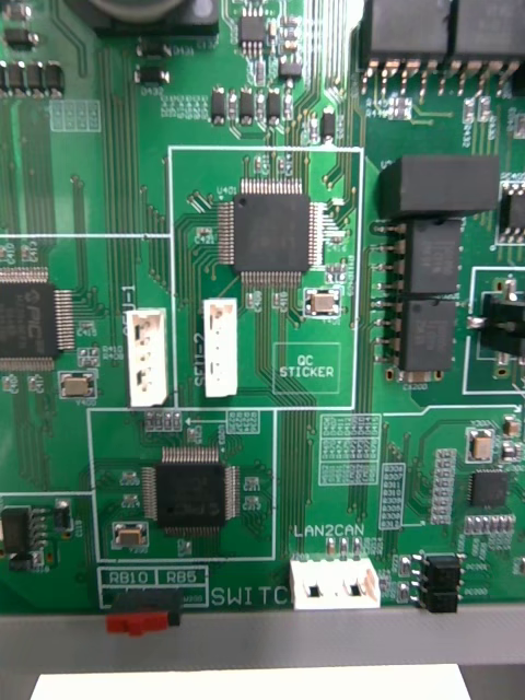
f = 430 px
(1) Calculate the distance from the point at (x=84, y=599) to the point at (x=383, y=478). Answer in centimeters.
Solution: 4.9cm.
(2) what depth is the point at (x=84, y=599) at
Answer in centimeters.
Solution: 6.5cm.
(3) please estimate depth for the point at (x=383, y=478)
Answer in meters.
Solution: 0.063m.
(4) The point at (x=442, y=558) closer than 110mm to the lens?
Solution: Yes.
